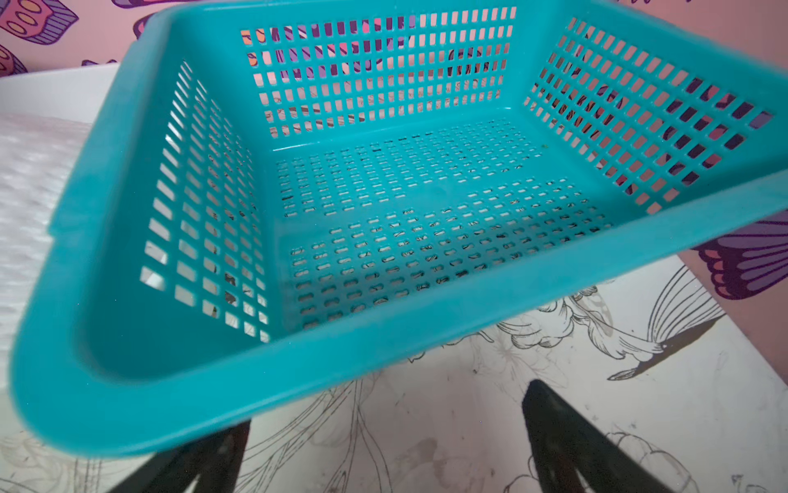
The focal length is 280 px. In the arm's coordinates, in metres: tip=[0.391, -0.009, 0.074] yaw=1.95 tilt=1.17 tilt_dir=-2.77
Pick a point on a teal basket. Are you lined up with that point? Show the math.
Teal basket: pixel (354, 177)
Where the gripper would land, going straight down: (385, 431)
Offset right in the image ≈ -0.030 m
Offset up in the image ≈ 0.178 m
Image right, in the arm's axes = (cos(yaw), sin(yaw)) = (cos(1.95), sin(1.95)) = (-0.370, 0.929)
Image up, in the arm's axes = (-sin(yaw), cos(yaw)) = (-0.929, -0.370)
Move = offset right × image right + offset up × image up = -0.030 × (-0.370, 0.929) + 0.178 × (-0.929, -0.370) = (-0.154, -0.094) m
Target = tip + move = (0.391, -0.009) + (-0.154, -0.094) = (0.237, -0.103) m
Distance to move = √((-0.154)² + (-0.094)²) = 0.180 m
Lined up (within 0.02 m)? 0.180 ≥ 0.02, so no
